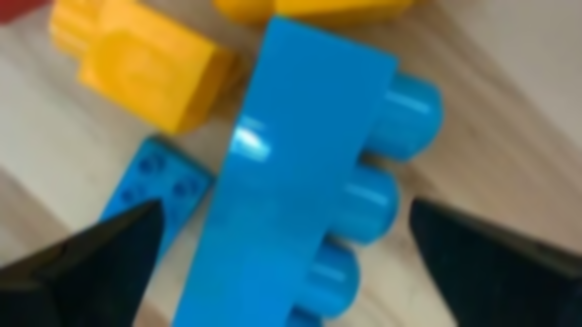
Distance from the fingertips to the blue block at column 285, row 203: 0.006 m.
